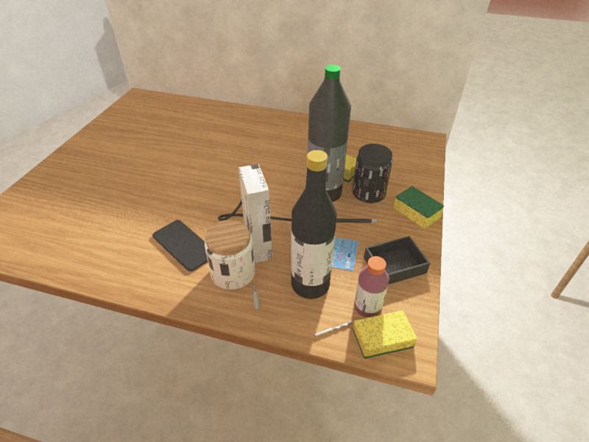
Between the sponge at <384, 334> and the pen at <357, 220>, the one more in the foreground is the sponge.
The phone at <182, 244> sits 35.1 inches from the camera.
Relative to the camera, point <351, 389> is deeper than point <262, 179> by 27.8 inches.
